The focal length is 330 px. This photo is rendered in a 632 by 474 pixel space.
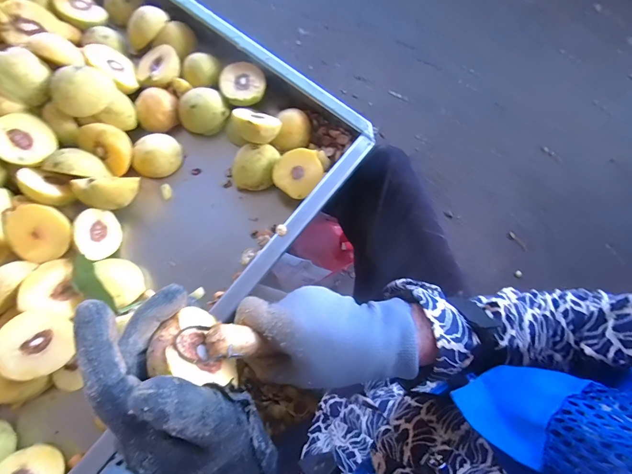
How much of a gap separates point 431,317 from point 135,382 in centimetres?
20.2

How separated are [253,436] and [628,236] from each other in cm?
105.4

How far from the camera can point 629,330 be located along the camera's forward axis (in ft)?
0.805

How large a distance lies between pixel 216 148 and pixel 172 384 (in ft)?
1.287

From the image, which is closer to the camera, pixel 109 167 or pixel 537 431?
pixel 537 431

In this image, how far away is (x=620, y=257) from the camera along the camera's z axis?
2.775 ft

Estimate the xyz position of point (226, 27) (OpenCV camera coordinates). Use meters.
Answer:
(-0.131, -0.308, 0.486)

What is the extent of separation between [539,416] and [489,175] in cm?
80.8

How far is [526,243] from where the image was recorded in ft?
2.810

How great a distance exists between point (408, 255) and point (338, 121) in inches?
8.45

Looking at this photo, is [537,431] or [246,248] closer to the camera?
[537,431]

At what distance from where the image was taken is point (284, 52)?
3.332ft

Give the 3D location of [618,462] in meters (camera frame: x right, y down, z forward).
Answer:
(0.149, 0.111, 0.163)

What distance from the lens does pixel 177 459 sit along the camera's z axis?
180mm

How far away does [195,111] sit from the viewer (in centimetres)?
46.9

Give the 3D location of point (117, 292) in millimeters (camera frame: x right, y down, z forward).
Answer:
(-233, 65, 387)

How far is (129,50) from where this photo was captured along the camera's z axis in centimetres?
52.6

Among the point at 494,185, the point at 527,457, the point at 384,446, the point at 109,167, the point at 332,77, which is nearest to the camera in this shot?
the point at 527,457

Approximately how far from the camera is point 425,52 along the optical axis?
98.2cm

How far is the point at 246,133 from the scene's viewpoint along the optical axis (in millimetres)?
432

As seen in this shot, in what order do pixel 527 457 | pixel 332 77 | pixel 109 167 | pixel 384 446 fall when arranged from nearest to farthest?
pixel 527 457 < pixel 384 446 < pixel 109 167 < pixel 332 77

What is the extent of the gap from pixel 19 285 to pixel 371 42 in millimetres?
1031

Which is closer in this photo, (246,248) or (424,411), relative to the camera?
(424,411)
